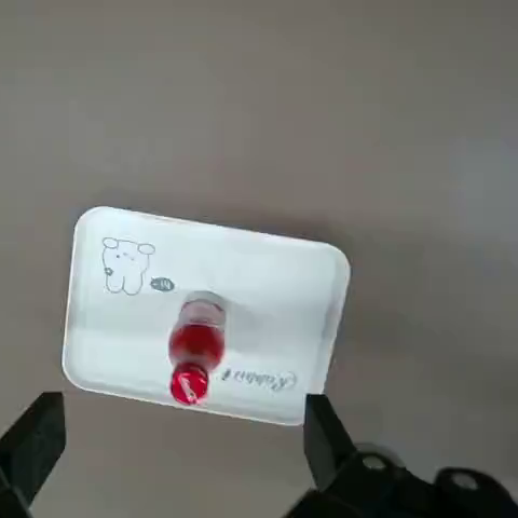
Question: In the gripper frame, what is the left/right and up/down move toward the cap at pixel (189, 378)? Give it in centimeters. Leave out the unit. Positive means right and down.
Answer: [-0.9, 5.1]

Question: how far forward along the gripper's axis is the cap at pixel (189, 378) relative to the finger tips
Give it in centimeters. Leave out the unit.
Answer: 14.4

